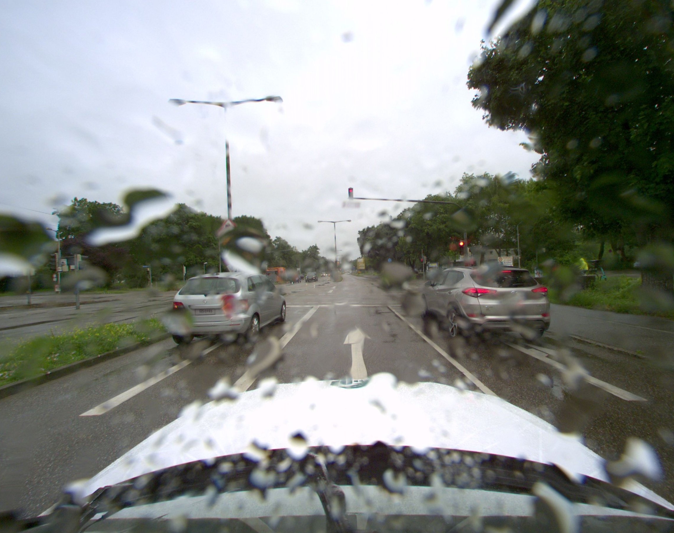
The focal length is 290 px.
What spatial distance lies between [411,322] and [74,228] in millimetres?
80624

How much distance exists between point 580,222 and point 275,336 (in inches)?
417

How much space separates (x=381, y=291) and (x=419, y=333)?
564 inches

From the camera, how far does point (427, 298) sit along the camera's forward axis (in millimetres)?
8310

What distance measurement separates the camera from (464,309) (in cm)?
562

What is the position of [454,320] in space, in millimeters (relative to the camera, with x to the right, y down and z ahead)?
(2473, 1108, 5828)

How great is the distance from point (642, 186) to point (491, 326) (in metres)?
5.87

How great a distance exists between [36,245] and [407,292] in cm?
9135

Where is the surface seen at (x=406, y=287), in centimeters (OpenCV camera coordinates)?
(612, 185, 2452)

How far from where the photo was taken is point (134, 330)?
6829 millimetres

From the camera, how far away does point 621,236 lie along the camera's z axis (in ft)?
30.0

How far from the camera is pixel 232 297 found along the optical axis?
616 cm

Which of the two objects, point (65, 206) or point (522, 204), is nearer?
point (522, 204)

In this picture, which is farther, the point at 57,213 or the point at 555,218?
the point at 57,213

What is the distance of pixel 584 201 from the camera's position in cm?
894

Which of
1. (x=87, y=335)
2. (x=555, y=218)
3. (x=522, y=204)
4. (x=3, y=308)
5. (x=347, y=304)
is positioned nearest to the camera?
(x=87, y=335)

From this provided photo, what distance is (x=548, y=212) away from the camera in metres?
9.97

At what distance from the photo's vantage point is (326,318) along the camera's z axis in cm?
974

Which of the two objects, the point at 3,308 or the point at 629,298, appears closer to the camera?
the point at 629,298

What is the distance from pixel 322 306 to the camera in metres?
13.1

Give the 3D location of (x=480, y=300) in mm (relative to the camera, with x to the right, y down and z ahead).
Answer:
(2864, 668, 5496)

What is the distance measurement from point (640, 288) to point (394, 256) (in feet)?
162

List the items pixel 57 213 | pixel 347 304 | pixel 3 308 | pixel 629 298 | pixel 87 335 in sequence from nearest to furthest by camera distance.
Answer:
pixel 87 335
pixel 629 298
pixel 347 304
pixel 3 308
pixel 57 213
